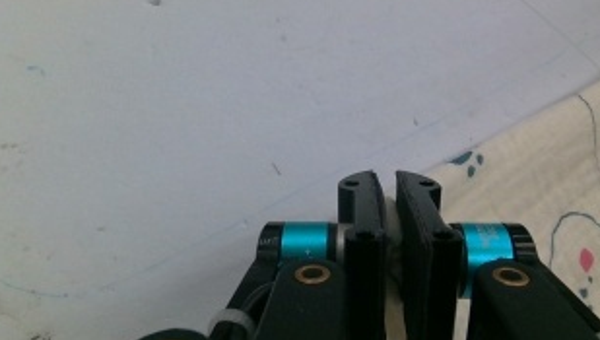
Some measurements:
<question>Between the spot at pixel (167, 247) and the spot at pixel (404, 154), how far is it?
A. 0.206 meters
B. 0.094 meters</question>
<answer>B.</answer>
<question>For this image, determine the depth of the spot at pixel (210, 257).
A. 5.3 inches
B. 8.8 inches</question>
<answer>A.</answer>
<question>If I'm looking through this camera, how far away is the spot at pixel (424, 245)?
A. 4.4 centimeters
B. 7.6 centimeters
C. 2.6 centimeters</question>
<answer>B.</answer>
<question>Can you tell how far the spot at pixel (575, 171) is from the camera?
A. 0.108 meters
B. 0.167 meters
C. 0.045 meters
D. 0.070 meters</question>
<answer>B.</answer>
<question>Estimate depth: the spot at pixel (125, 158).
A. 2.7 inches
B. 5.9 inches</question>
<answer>B.</answer>
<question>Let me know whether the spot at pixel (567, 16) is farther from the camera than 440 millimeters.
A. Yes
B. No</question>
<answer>B.</answer>
